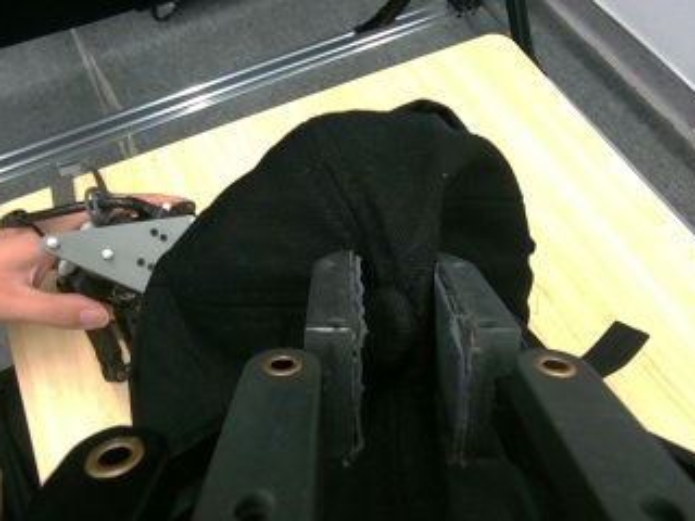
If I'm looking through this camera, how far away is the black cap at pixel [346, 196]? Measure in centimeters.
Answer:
12.9 centimeters
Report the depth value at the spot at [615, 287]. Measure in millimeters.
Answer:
427 millimeters
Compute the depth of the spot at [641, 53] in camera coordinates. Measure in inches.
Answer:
53.6 inches
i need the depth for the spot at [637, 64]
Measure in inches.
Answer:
54.5 inches
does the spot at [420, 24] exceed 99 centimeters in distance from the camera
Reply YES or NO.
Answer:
YES
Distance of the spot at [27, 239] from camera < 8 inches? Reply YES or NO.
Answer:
NO
